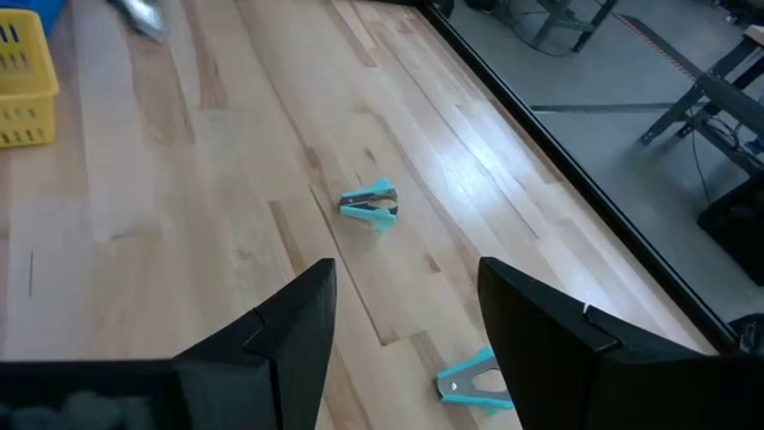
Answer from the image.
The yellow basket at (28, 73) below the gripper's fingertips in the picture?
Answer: No
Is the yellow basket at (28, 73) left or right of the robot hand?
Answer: Left
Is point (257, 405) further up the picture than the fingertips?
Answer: No
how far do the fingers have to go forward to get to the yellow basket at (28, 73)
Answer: 269 mm
